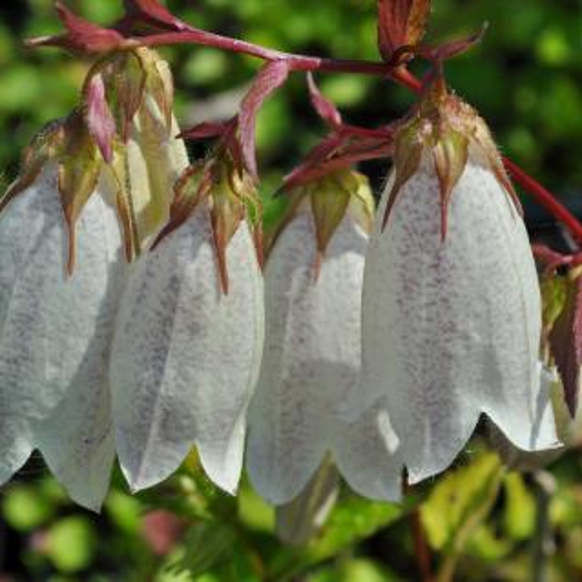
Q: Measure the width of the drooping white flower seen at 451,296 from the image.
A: 1.0 in.
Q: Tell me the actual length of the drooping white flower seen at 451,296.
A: 2.2 in.
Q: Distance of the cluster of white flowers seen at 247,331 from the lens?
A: 13.1 in.
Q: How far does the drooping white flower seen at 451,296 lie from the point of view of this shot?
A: 12.8 in.
